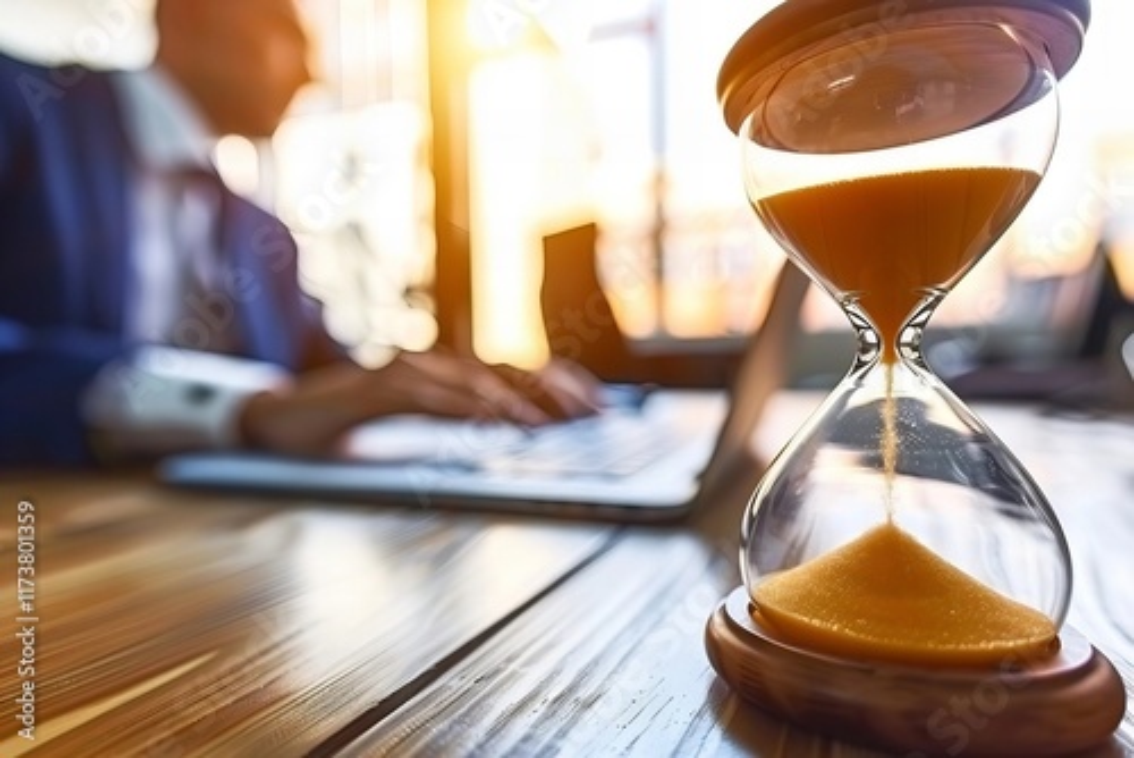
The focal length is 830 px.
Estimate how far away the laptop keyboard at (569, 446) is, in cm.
71.8
